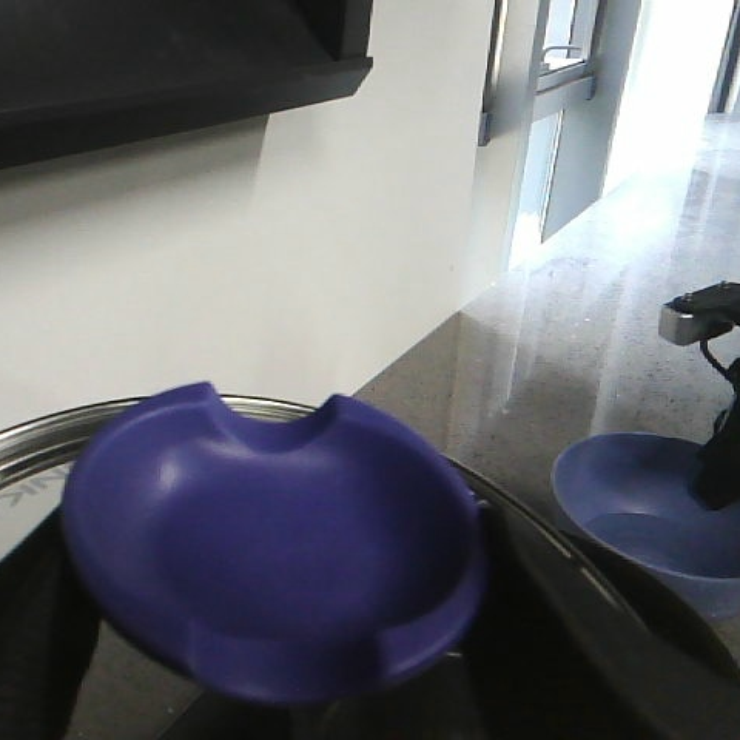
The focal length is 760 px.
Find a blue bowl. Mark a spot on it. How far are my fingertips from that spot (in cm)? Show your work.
Where the fingertips would meet: pixel (285, 555), depth: about 11.6 cm
Blue bowl: pixel (295, 561), depth: about 10.5 cm
Forward = object depth - fingertip depth = 10.5 - 11.6 = -1.1 cm
Right of the fingertips: about 0.1 cm
Down from the fingertips: about -0.2 cm
Distance = sqrt(forward^2 + right^2 + down^2) = sqrt((-1.1)^2 + 0.1^2 + (-0.2)^2) = 1.1 cm
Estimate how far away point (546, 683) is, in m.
0.085
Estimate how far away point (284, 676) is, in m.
0.086
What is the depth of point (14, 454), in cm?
18.0
